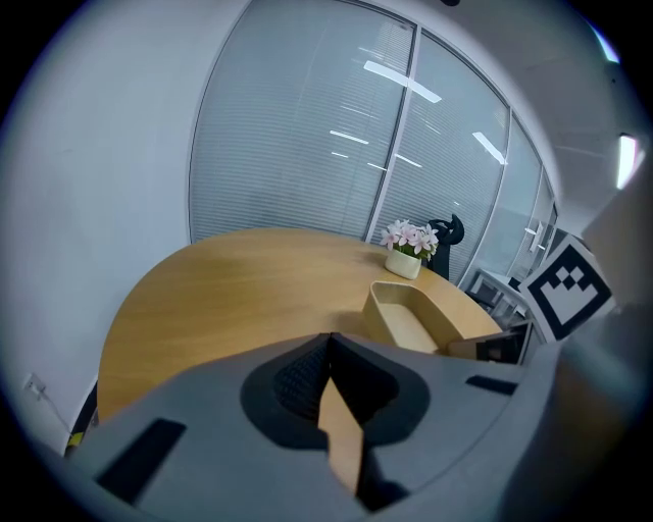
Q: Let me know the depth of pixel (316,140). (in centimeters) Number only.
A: 52.6
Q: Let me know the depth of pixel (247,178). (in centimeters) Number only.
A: 55.7
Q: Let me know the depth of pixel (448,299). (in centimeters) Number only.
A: 34.5
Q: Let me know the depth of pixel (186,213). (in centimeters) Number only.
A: 54.7
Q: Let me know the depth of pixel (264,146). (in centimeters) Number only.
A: 50.9
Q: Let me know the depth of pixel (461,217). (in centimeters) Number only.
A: 75.5
